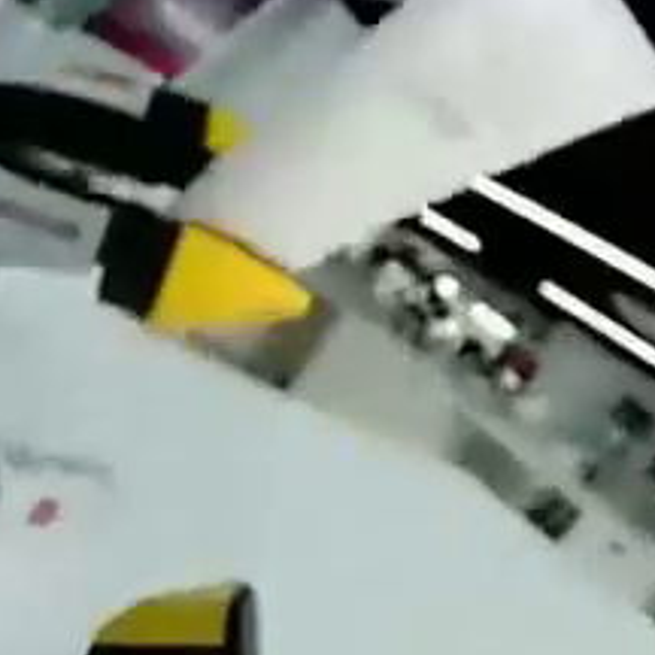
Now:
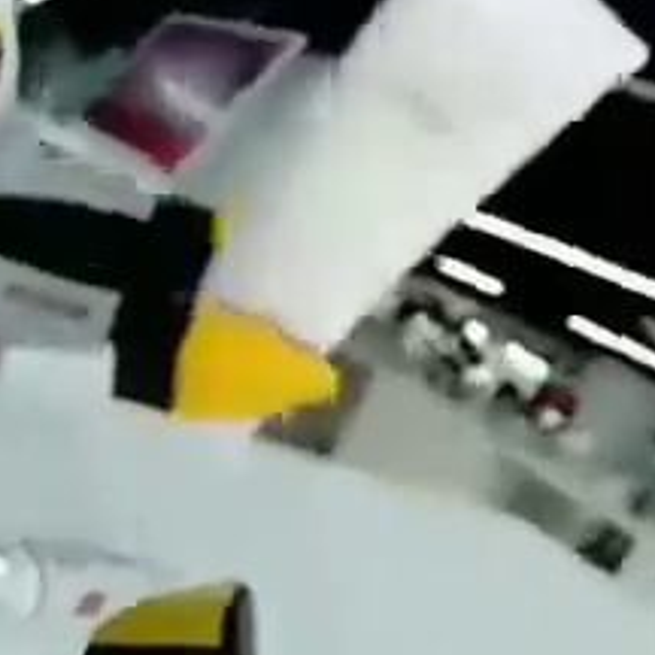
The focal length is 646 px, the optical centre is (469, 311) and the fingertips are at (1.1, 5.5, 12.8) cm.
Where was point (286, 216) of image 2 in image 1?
[279, 164]
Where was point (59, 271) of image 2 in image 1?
[51, 183]
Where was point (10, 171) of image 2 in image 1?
[9, 58]
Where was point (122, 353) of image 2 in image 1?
[108, 267]
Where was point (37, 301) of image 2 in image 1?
[29, 218]
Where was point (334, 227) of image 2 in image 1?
[323, 181]
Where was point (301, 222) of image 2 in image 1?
[293, 174]
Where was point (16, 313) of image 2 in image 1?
[6, 229]
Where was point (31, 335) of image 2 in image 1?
[22, 253]
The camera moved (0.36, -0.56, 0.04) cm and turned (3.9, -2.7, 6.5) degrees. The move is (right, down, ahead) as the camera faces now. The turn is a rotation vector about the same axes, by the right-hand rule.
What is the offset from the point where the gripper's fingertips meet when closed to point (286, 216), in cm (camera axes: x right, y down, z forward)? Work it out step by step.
Match in image 1: (279, 164)
Lens distortion: too large to triangulate
Depth ≈ 17.0 cm
Right of the camera ≈ -5.0 cm
Down from the camera ≈ -2.6 cm
From the fingertips = (right, down, depth) - fingertips = (-5.0, -2.6, 17.0) - (1.1, 5.5, 12.8) = (-6.1, -8.1, 4.2) cm
If I closed now, would that point be between the fingertips? no
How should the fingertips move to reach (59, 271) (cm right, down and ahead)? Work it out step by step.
Match in image 1: (51, 183)
Lens distortion: too large to triangulate
Depth ≈ 14.9 cm
Right of the camera ≈ -11.1 cm
Down from the camera ≈ -1.1 cm
From the fingertips = (right, down, depth) - fingertips = (-11.1, -1.1, 14.9) - (1.1, 5.5, 12.8) = (-12.2, -6.6, 2.1) cm
If I closed now, would that point be between the fingertips? no
